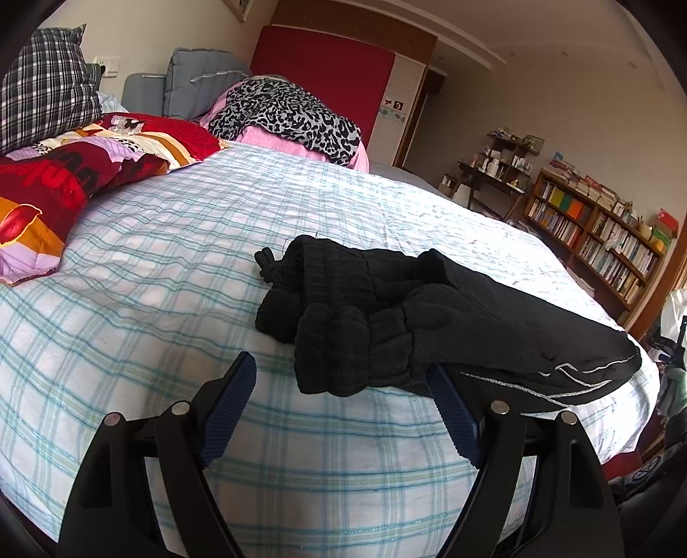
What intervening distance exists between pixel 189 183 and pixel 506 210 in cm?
345.3

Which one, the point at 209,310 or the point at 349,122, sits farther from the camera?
the point at 349,122

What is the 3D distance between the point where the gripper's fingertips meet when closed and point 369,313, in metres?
0.04

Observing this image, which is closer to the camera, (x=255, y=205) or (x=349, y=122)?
(x=255, y=205)

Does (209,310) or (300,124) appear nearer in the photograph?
(209,310)

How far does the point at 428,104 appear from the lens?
4729 millimetres

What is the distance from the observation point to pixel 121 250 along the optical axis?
7.89 inches

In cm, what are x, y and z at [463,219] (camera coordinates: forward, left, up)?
(74.4, -38.4, 19.6)

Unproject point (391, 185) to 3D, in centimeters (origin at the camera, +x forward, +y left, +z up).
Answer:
(74.3, -15.2, 29.0)

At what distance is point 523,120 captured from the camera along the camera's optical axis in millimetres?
2387

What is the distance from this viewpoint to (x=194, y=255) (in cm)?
23.6

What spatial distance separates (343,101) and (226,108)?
96.81 inches

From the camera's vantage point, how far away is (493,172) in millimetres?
2719

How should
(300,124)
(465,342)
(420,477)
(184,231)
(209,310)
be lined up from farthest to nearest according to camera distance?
(300,124) → (184,231) → (209,310) → (465,342) → (420,477)

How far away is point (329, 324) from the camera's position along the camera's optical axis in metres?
0.15

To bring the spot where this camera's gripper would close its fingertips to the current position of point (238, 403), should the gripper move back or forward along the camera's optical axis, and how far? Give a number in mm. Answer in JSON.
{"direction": "back", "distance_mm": 46}

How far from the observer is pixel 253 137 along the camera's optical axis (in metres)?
0.90

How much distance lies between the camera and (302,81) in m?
2.68

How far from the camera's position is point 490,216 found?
277.9cm

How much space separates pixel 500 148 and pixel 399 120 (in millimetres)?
1607

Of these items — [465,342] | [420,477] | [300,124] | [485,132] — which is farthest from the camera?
[485,132]

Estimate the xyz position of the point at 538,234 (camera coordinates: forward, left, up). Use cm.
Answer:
(221.8, -213.2, 52.0)

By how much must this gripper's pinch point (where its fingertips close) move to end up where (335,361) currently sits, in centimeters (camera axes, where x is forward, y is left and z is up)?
(0.8, 0.2, -0.8)

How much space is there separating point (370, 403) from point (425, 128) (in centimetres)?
608.1

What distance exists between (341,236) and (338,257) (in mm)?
197

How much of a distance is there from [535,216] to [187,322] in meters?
3.11

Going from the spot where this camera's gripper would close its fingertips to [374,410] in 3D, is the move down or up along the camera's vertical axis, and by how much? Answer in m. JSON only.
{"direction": "down", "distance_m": 0.048}
